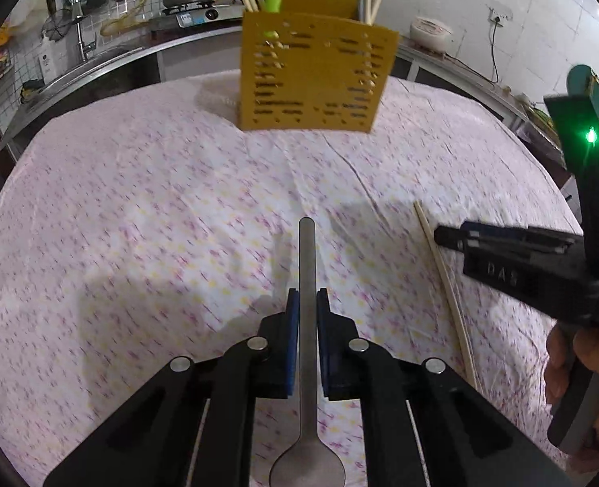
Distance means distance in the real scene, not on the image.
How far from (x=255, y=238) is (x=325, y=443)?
138mm

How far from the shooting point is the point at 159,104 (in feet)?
0.855

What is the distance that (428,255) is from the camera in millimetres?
180

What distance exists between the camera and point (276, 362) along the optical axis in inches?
2.73

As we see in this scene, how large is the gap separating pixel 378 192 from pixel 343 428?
18.5 centimetres

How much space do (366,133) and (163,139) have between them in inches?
9.02

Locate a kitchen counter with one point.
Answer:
(154,47)

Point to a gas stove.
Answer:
(198, 11)

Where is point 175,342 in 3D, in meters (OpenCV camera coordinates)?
(-0.073, 0.058, 0.125)

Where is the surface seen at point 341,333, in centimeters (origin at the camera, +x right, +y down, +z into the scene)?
(1.4, 3.1, 8.1)

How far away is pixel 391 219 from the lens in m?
0.194

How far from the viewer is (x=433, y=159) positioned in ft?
0.842

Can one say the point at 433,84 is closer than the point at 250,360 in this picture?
No

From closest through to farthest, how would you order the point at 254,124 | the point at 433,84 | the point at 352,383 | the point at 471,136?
the point at 352,383 < the point at 254,124 < the point at 471,136 < the point at 433,84

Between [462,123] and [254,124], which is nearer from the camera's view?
[254,124]

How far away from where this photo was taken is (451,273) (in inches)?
6.80

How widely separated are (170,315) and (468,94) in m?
1.247

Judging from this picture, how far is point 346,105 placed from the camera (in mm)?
237

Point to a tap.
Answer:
(83, 46)

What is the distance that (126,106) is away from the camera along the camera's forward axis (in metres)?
0.260
